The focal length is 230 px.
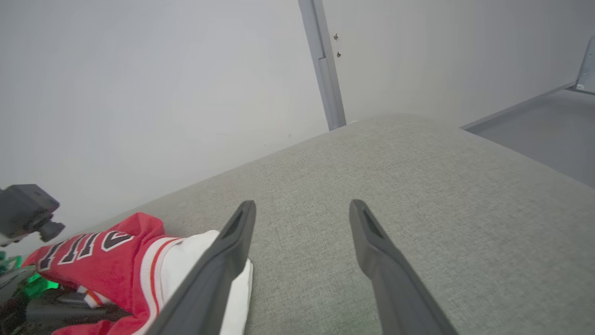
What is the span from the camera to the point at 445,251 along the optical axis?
0.569ft

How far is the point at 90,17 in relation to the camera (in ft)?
1.207

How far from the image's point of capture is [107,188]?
1.654 feet

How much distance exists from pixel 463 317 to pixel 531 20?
0.995 meters

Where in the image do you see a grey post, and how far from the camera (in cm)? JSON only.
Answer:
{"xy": [325, 69], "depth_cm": 56.9}

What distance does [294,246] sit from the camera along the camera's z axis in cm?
21.3

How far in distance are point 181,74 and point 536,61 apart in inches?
44.13

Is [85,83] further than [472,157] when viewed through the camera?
Yes

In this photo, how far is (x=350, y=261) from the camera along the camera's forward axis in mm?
186

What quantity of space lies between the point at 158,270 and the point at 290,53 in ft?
1.484

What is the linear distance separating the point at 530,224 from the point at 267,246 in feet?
0.730

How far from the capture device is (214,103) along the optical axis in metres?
0.486

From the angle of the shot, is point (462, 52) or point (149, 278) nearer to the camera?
point (149, 278)

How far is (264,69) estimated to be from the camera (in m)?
0.484

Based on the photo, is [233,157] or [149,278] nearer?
[149,278]

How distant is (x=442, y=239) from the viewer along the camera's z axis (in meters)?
0.182

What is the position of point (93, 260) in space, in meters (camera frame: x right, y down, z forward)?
(-0.165, 0.077, 0.182)

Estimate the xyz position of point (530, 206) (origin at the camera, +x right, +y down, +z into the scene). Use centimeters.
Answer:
(20.3, 3.5, 19.0)

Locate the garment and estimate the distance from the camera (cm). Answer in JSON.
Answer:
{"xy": [107, 265], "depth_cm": 18.1}
